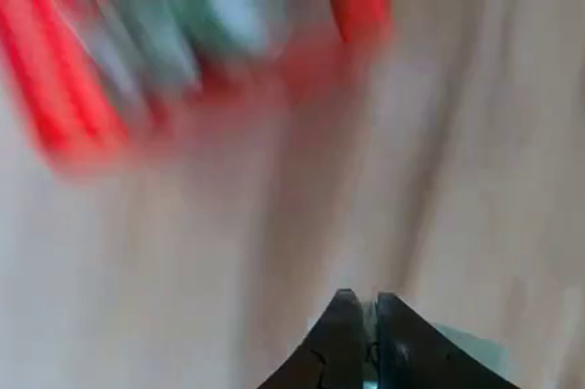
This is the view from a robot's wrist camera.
To bring the tool in line with the red basket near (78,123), nudge it left.
Viewed through the wrist-mounted camera, the red basket is displaced vertically from the gripper's boresight by 4 cm up.
The red basket lies ahead of the gripper tips, along the gripper axis, by 9 cm.
